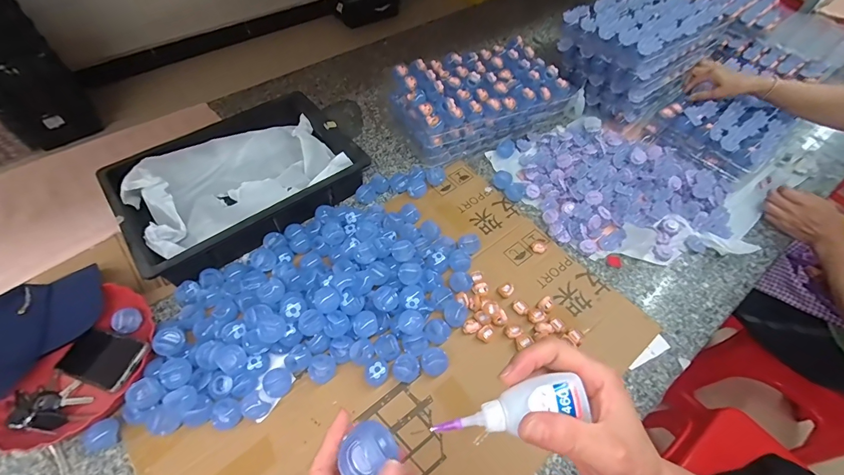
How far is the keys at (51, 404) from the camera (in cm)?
56.3
